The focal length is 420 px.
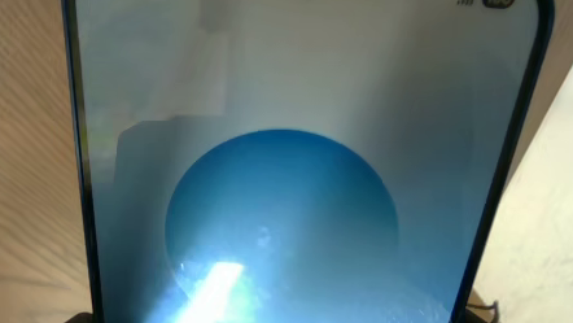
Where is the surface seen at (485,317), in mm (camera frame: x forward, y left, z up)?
(929, -437, -343)

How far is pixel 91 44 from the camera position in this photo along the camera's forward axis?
0.072 metres

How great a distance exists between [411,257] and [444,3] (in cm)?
4.5

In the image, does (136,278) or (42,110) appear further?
(42,110)

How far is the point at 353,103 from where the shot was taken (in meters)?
0.074

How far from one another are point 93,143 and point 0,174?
0.206 metres

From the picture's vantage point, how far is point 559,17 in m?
0.371

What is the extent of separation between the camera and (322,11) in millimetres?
69

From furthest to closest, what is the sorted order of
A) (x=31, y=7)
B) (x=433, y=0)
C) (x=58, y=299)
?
(x=58, y=299), (x=31, y=7), (x=433, y=0)

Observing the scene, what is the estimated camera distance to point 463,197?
0.079m

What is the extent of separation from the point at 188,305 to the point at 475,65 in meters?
0.070

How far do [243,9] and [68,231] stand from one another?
11.19 inches

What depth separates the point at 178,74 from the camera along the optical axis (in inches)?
2.87

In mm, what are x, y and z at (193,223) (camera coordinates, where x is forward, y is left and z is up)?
(81, 18, -12)

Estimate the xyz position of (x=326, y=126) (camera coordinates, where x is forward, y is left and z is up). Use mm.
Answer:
(75, -7, 6)

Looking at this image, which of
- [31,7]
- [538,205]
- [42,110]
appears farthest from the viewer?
[538,205]

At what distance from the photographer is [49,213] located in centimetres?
27.5

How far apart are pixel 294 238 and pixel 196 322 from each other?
0.029m

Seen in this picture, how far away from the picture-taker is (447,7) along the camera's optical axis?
6.9 centimetres

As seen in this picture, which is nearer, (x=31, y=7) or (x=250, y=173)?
(x=250, y=173)

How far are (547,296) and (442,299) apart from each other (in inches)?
29.70

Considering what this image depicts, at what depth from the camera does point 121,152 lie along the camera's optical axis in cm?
7.7

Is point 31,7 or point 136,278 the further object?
point 31,7
